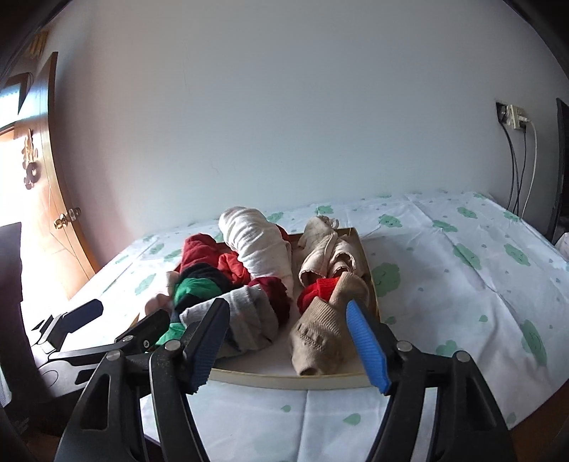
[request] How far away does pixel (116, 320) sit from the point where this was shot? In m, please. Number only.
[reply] 0.281
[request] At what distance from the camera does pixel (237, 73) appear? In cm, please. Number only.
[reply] 43.1
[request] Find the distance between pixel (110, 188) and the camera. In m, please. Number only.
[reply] 0.643
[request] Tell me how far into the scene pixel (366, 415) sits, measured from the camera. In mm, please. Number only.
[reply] 125
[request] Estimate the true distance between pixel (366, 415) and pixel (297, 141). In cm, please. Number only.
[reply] 55.6
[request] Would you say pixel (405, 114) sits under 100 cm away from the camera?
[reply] Yes.
